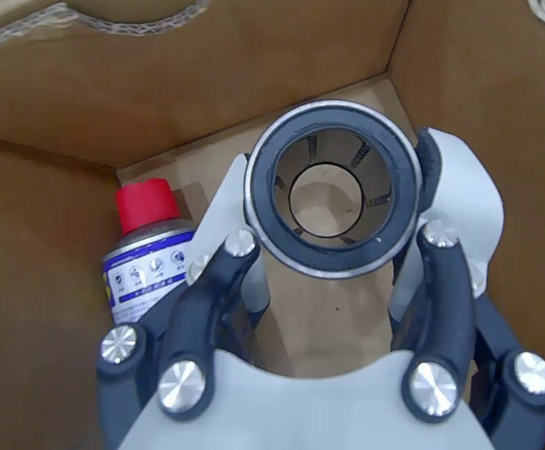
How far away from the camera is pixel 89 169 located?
233mm

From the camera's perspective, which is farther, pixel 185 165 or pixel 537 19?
pixel 185 165

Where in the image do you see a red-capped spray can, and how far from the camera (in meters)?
(148, 256), 0.192 meters

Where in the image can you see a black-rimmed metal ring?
(262, 203)

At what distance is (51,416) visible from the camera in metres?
0.163

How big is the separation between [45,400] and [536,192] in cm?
22.1

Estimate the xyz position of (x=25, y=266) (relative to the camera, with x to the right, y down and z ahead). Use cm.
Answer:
(-11.5, 1.9, 17.1)

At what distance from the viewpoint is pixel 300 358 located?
24.2 centimetres

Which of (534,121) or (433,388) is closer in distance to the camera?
(433,388)

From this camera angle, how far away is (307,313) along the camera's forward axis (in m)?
0.241

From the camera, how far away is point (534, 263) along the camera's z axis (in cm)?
14.3

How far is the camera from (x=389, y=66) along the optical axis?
0.218 metres

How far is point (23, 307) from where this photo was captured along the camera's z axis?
0.165 metres

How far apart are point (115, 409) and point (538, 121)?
14.6 centimetres

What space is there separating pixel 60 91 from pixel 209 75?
0.214 feet

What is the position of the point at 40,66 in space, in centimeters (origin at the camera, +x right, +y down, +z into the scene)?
(-9.0, -6.0, 12.6)

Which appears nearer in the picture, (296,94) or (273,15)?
(273,15)

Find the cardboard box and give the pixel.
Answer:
(305, 33)

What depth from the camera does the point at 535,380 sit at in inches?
2.77

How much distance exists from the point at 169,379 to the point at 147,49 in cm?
12.4
